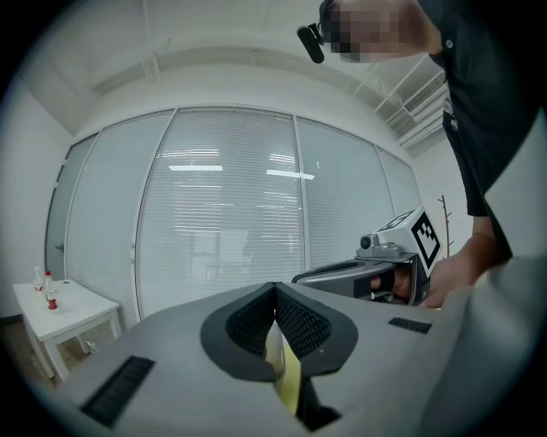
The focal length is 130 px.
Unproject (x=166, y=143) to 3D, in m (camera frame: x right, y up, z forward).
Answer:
(-0.831, 0.585, 0.737)

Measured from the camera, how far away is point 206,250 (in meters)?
0.678

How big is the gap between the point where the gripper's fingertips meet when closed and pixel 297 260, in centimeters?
70.0

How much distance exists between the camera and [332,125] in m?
1.092

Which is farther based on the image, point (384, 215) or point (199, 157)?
point (384, 215)

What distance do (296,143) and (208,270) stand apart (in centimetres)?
109.2

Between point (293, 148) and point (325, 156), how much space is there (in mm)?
282

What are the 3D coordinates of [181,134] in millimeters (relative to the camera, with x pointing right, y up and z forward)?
(-726, 670, 777)

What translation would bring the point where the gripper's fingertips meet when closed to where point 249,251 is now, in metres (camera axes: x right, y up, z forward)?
(-0.151, -0.132, 0.614)

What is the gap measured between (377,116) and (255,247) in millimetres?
2835

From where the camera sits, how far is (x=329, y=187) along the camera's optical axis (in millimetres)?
921

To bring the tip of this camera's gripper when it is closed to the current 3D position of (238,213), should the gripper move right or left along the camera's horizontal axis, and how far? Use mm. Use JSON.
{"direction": "left", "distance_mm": 218}

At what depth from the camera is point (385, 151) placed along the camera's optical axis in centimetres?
128.3

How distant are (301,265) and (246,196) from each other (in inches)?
21.56

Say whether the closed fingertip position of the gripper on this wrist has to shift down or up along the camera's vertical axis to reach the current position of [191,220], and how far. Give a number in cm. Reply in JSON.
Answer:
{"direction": "up", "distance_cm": 4.6}

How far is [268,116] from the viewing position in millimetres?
963

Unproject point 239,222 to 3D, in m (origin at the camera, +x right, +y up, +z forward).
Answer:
(-0.202, -0.018, 0.746)

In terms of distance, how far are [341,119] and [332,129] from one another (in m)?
0.311

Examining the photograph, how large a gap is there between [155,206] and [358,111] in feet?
8.509

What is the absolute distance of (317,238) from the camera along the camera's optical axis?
2.682ft

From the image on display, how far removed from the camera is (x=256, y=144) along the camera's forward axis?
874mm

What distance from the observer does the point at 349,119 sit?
1225 millimetres

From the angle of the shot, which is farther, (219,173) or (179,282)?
(219,173)

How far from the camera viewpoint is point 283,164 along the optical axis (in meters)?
0.880

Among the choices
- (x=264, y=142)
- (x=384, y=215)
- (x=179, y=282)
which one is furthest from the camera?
(x=384, y=215)

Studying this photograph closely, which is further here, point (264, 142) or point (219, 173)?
point (264, 142)

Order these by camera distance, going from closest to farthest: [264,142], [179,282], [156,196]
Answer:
[179,282] < [156,196] < [264,142]
